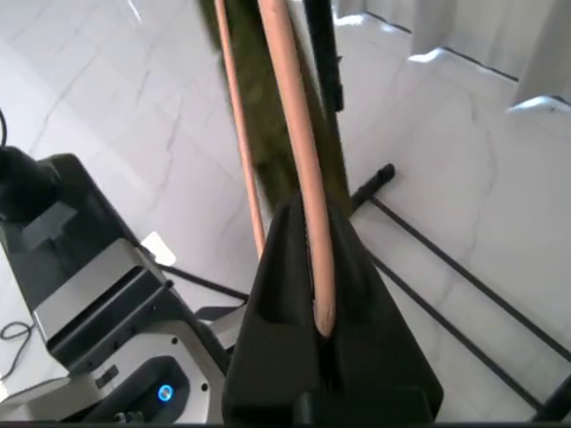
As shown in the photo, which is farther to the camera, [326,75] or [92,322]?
[326,75]

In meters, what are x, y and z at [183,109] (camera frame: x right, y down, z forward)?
(-0.446, -0.452, 1.666)

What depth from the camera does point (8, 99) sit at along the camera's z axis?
6.830ft

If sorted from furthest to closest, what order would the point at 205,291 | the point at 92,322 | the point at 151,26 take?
the point at 151,26, the point at 205,291, the point at 92,322

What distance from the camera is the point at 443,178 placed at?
1223 mm

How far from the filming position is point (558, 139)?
118.8cm

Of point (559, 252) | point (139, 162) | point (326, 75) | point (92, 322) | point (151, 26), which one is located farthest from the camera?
point (151, 26)

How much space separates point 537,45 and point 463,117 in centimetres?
28.6

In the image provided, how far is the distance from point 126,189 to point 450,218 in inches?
47.37

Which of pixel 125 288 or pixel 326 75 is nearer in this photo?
pixel 125 288

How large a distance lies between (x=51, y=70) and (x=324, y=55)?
200.8 cm

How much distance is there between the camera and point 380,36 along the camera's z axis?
1568mm

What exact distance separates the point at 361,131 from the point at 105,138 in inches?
44.94

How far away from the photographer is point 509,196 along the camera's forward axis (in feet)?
3.761

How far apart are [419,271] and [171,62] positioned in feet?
4.878

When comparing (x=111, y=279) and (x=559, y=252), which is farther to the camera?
(x=559, y=252)

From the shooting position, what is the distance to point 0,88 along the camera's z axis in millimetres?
2158

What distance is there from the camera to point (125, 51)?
1987mm

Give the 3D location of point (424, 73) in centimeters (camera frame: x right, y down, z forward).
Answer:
(50.4, -51.6, 142.8)

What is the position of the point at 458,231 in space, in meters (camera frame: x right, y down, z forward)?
(0.499, 0.050, 1.136)

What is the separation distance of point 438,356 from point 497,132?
0.731 metres

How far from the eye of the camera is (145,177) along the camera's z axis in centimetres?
154.5

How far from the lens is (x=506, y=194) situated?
45.32 inches
